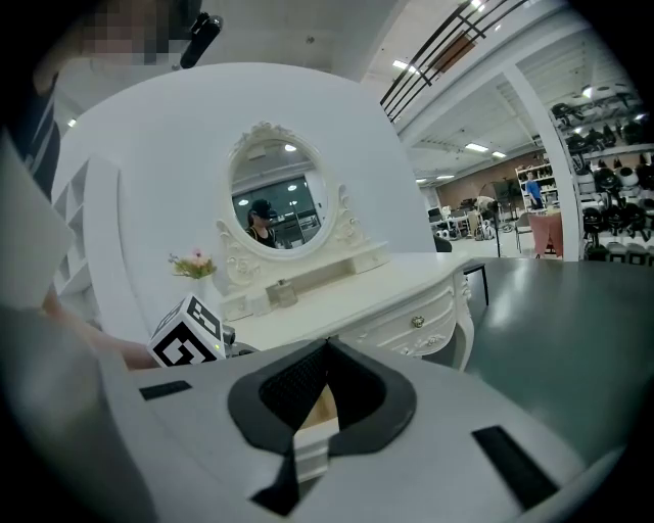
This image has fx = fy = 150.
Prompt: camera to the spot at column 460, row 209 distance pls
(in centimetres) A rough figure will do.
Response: 373 cm

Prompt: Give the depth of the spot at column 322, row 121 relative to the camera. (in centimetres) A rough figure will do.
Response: 69 cm

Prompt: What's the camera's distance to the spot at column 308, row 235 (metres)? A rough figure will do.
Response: 0.71 m

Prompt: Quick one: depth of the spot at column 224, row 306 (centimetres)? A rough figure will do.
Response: 50 cm

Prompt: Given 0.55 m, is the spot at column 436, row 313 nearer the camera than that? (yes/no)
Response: yes

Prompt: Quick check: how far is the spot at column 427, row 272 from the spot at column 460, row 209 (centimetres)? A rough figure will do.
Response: 529 cm

